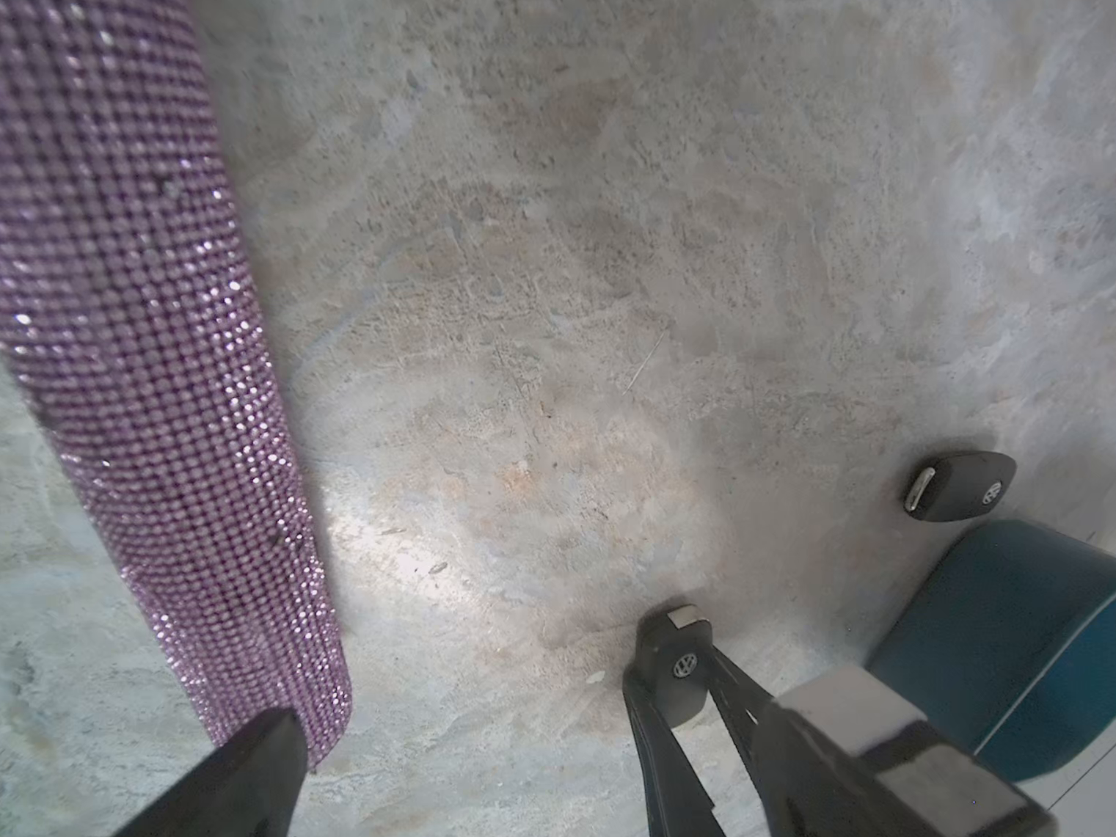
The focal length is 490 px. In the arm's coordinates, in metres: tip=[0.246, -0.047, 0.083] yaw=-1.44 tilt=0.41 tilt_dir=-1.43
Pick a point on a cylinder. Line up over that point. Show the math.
Cylinder: at (112, 328)
Where the gripper would land: (439, 518)
Gap right in the picture ≈ -0.053 m
Gap up in the picture ≈ 0.070 m
Picture right, in the arm's axes = (cos(yaw), sin(yaw)) = (cos(-1.44), sin(-1.44)) = (0.130, -0.991)
Picture up, in the arm's axes = (-sin(yaw), cos(yaw)) = (0.991, 0.130)
Move = gap right · picture right + gap up · picture up = -0.053 · (0.130, -0.991) + 0.070 · (0.991, 0.130) = (0.062, 0.062) m
New position = tip + move = (0.246, -0.047) + (0.062, 0.062) = (0.308, 0.015) m
Length of the move = √(0.062² + 0.062²) = 0.088 m
Lined up before the move (within 0.02 m)? 0.088 ≥ 0.02, so no
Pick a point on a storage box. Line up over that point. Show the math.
Storage box: at (1036, 656)
Where the gripper would land: (439, 518)
Gap right in the picture ≈ 0.274 m
Gap up in the picture ≈ -0.109 m
Picture right, in the arm's axes = (cos(yaw), sin(yaw)) = (cos(-1.44), sin(-1.44)) = (0.130, -0.991)
Picture up, in the arm's axes = (-sin(yaw), cos(yaw)) = (0.991, 0.130)
Move = gap right · picture right + gap up · picture up = 0.274 · (0.130, -0.991) + (-0.109) · (0.991, 0.130) = (-0.072, -0.286) m
New position = tip + move = (0.246, -0.047) + (-0.072, -0.286) = (0.174, -0.333) m
Length of the move = √((-0.072)² + (-0.286)²) = 0.295 m
Lined up before the move (within 0.02 m)? 0.295 ≥ 0.02, so no
